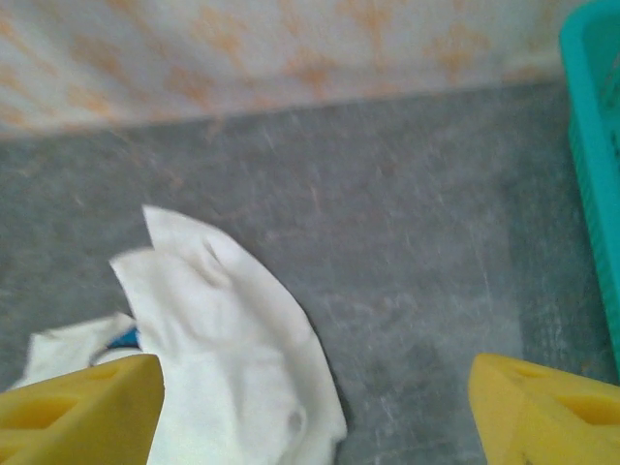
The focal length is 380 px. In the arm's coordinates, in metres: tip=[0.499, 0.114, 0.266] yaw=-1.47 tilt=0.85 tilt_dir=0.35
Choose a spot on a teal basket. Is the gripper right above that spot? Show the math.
Teal basket: pixel (591, 33)
Where the gripper would land: (394, 373)
Error right in the image ~ 0.160 m
Error up in the image ~ 0.219 m
Image right, in the arm's axes = (cos(yaw), sin(yaw)) = (cos(-1.47), sin(-1.47)) = (0.101, -0.995)
Image up, in the arm's axes = (-sin(yaw), cos(yaw)) = (0.995, 0.101)
Move = error right * image right + error up * image up = 0.160 * (0.101, -0.995) + 0.219 * (0.995, 0.101) = (0.234, -0.137) m
Target = tip + move = (0.499, 0.114) + (0.234, -0.137) = (0.733, -0.023) m
Length of the move = sqrt(0.234**2 + (-0.137)**2) = 0.271 m
Lined up (within 0.02 m)? 0.271 >= 0.02, so no
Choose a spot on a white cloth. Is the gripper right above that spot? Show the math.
White cloth: pixel (250, 399)
Where the gripper would land: (394, 373)
Error right in the image ~ -0.104 m
Error up in the image ~ -0.018 m
Image right, in the arm's axes = (cos(yaw), sin(yaw)) = (cos(-1.47), sin(-1.47)) = (0.101, -0.995)
Image up, in the arm's axes = (-sin(yaw), cos(yaw)) = (0.995, 0.101)
Move = error right * image right + error up * image up = -0.104 * (0.101, -0.995) + (-0.018) * (0.995, 0.101) = (-0.028, 0.102) m
Target = tip + move = (0.499, 0.114) + (-0.028, 0.102) = (0.471, 0.216) m
Length of the move = sqrt((-0.028)**2 + 0.102**2) = 0.106 m
Lined up (within 0.02 m)? 0.106 >= 0.02, so no
